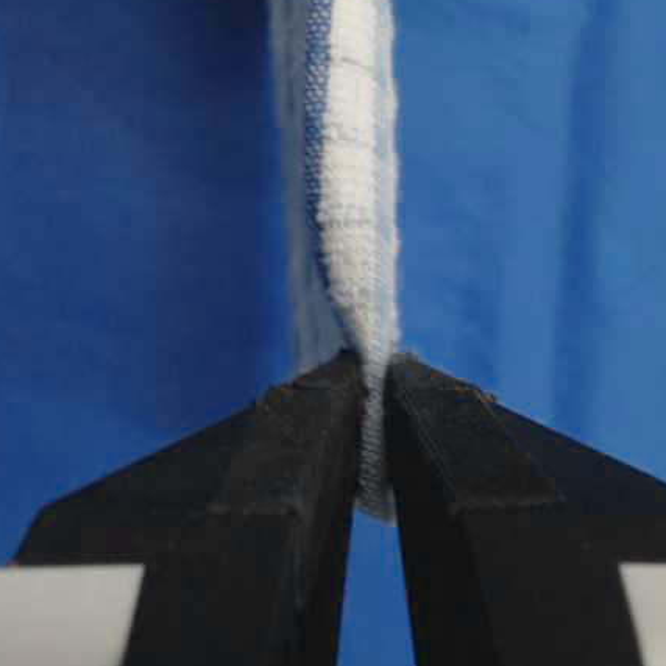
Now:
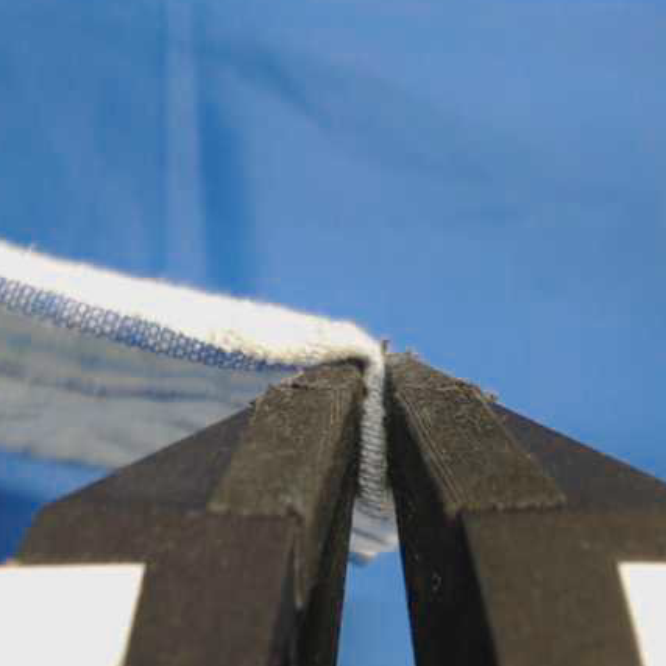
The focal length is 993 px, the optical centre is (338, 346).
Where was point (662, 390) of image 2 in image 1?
out of view
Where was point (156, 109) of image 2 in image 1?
out of view
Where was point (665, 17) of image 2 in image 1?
out of view
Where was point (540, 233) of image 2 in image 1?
out of view
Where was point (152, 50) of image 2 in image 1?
out of view
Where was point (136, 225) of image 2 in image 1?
out of view
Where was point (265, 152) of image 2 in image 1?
out of view
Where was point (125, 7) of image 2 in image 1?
out of view
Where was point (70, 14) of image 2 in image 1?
out of view
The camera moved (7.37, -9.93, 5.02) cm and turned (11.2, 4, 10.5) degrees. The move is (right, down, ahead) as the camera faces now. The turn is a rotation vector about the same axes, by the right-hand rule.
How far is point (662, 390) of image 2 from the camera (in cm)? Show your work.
Match in image 1: out of view, so can't triangulate
Depth ≈ 33.6 cm
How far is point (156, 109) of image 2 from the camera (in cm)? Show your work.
Match in image 1: out of view, so can't triangulate
Depth ≈ 34.7 cm
